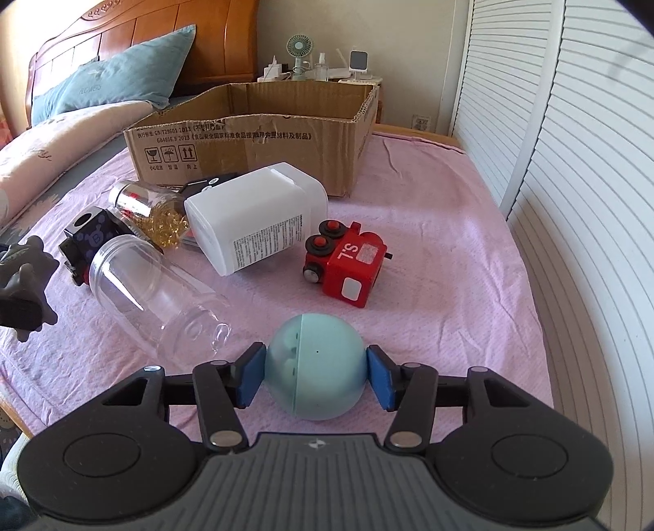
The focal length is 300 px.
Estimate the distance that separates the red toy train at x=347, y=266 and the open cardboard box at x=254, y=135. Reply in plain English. They're about 153 mm apart.
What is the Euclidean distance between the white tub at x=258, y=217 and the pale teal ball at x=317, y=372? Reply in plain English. My estimate is 103 mm.
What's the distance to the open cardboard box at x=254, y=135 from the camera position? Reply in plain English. 241 mm, roughly.
